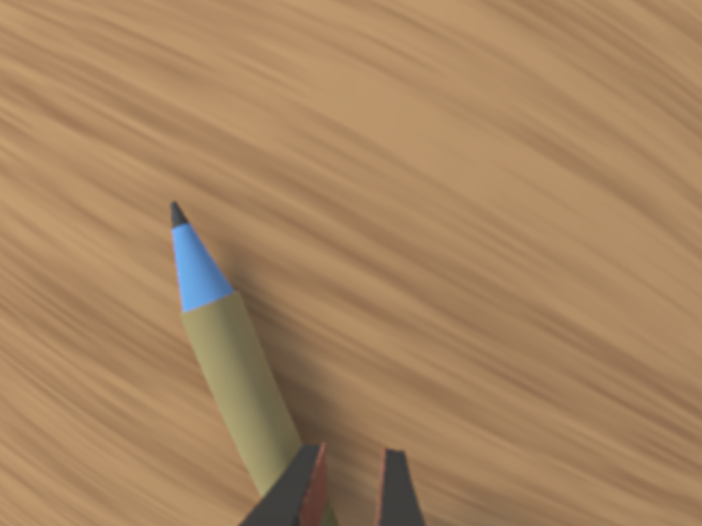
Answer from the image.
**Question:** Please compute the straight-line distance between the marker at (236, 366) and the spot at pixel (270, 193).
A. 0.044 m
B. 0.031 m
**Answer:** A

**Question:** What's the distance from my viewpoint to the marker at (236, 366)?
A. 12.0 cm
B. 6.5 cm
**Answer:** A

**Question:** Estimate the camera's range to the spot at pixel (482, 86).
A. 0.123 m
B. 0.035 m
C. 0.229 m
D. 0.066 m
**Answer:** A

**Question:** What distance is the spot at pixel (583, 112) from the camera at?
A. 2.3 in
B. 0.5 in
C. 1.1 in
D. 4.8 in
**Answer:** D

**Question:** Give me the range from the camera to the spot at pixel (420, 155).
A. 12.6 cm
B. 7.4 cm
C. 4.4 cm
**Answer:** A

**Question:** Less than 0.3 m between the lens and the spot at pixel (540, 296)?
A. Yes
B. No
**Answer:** A

